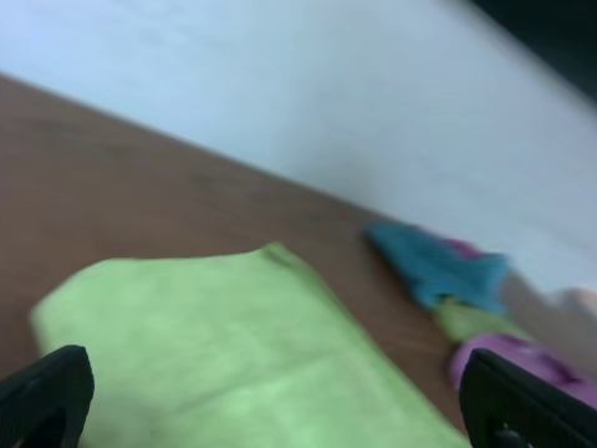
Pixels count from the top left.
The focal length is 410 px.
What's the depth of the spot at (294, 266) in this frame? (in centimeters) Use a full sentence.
From the viewpoint of this photo, the spot at (294, 266) is 50.0 centimeters away.
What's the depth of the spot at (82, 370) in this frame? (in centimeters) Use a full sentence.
From the viewpoint of this photo, the spot at (82, 370) is 8.9 centimeters away.
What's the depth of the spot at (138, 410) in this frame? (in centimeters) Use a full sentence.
From the viewpoint of this photo, the spot at (138, 410) is 26.2 centimeters away.
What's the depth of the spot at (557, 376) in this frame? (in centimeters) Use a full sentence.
From the viewpoint of this photo, the spot at (557, 376) is 55.3 centimeters away.
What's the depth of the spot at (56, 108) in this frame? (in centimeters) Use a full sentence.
From the viewpoint of this photo, the spot at (56, 108) is 48.4 centimeters away.
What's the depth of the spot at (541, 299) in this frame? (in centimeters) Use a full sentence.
From the viewpoint of this photo, the spot at (541, 299) is 97.1 centimeters away.
